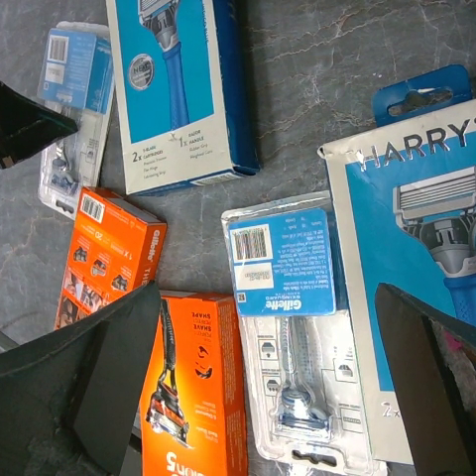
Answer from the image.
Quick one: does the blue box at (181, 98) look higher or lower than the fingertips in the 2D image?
higher
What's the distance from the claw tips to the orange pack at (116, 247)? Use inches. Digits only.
9.6
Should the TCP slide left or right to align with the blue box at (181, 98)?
left
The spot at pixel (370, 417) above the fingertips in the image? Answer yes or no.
no
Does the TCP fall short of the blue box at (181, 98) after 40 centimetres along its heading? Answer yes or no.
no
